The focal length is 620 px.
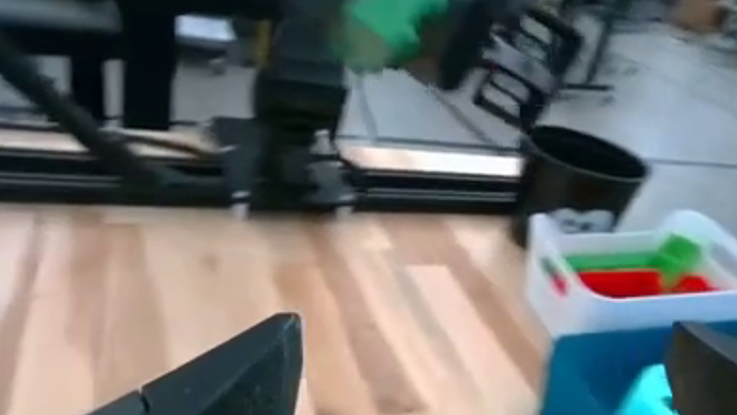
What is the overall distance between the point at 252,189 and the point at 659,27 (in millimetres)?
6444

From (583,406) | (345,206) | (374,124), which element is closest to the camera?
(583,406)

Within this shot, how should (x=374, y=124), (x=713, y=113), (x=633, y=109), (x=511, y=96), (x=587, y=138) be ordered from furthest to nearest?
(x=713, y=113) → (x=633, y=109) → (x=374, y=124) → (x=587, y=138) → (x=511, y=96)

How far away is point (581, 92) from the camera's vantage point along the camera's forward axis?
16.905 ft

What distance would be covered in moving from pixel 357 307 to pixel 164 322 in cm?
15.3

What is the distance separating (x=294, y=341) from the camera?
10.3 centimetres

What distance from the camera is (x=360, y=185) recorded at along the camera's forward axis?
702mm

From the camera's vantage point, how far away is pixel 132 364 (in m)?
0.429

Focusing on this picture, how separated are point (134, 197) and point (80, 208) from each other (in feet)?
0.151

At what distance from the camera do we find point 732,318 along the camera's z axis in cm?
49.7

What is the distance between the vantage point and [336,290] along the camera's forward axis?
0.549 meters

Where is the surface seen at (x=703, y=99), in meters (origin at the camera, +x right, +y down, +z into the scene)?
(3.209, -1.036, 5.679)

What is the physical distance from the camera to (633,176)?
67.4 centimetres

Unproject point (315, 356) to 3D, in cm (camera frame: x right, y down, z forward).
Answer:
(-3.9, 11.3, 46.8)

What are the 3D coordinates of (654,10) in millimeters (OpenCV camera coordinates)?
(2785, -1925, 5863)

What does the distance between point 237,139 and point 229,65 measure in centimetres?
333.3

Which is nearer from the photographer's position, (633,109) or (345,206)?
(345,206)

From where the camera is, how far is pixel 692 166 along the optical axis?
4.063 meters

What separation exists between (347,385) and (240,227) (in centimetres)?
22.7

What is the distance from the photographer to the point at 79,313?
1.522 feet

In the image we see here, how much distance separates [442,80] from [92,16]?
77.8 centimetres

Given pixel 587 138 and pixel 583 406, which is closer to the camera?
pixel 583 406

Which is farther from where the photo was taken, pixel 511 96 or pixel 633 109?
pixel 633 109
